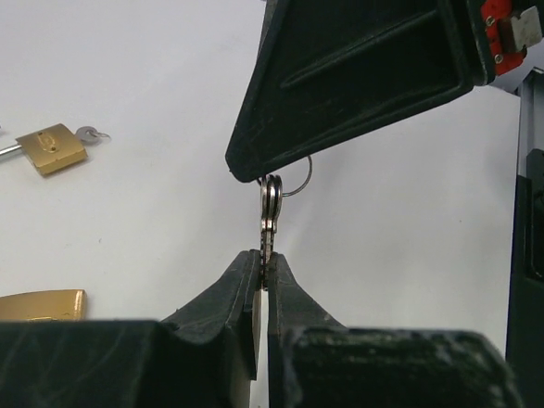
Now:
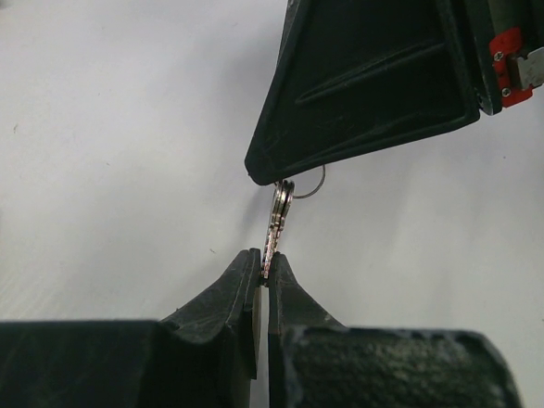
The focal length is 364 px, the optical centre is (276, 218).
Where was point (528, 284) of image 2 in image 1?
[484, 323]
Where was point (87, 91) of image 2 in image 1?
[143, 210]
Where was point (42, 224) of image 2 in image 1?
[119, 303]
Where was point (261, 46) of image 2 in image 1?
hidden
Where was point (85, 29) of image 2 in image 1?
[140, 167]
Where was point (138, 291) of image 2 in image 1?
hidden
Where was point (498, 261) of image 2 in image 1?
[456, 306]
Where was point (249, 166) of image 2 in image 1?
moved
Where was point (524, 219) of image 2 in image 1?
[479, 270]
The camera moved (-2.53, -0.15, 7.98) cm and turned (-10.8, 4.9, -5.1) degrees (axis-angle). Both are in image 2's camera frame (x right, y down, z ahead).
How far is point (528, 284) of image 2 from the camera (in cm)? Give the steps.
Same point in image 1: (484, 323)
Lens distortion: small
With the camera's turn undone = (484, 323) rotated by (10.8, -4.9, 5.1) degrees = (431, 264)
Shift in x = 431 - 528 = -97 px
Pixels from centre = 431 - 276 = 155 px
Depth = (focal length × move right - pixels from centre × move ahead) / shift = (364 × (-2.53) - 155 × 7.98) / (-97) = (-920.92 - 1236.9) / (-97) = -2157.82 / (-97) = 22.2 cm
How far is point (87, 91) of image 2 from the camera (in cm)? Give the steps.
Same point in image 1: (143, 210)
Lens distortion: small
With the camera's turn undone = (143, 210) rotated by (10.8, -4.9, 5.1) degrees = (107, 125)
Shift in y = 125 - 91 = 34 px
Pixels from centre = 125 - 218 = -93 px
Depth = (focal length × move down - pixels from centre × move ahead) / shift = (364 × (-0.15) - (-93) × 7.98) / 34 = (-54.6 - (-742.14)) / 34 = 687.54 / 34 = 20.2 cm
